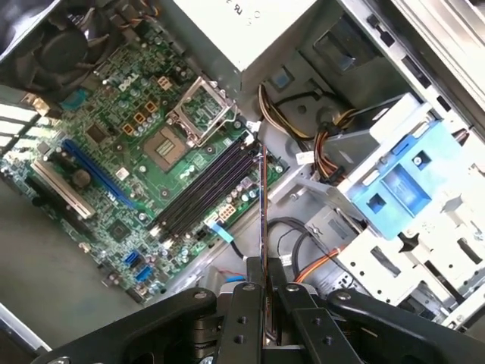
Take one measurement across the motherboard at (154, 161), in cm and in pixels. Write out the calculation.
Real span ≈ 24.9 cm
Edge pixels: (73, 239), (224, 95)
Apparent span = √((224 − 73)² + (239 − 95)²) = 209 px
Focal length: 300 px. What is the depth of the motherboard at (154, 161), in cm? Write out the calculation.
Depth = focal length × real span / apparent span = 300 × 24.9 / 209 = 35.7 cm
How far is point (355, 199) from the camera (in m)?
0.211
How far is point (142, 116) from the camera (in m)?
0.342
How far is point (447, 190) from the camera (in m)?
0.219
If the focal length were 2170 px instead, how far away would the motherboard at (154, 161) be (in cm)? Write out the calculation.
Depth = focal length × real span / apparent span = 2170 × 24.9 / 209 = 258.5 cm
